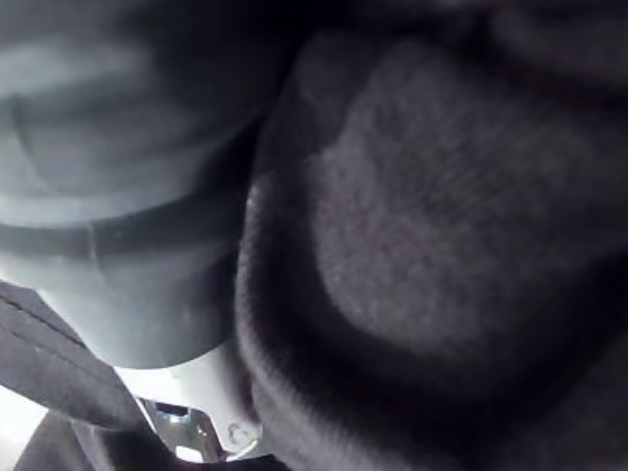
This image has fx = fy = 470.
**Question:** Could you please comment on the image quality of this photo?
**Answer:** The photo is blurry and mostly dark, with a few overexposed bright spots near the lower left.

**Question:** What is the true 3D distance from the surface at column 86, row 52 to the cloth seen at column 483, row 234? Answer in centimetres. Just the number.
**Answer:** 5.1

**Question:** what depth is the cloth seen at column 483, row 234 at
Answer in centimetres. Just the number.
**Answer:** 6.3

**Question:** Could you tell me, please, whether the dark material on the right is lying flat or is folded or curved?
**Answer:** Folded or curved

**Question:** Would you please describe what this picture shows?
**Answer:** It is a close-up of dark grey fabric filling the right side, with a smooth greyish rounded object on the left and a white part beneath it.

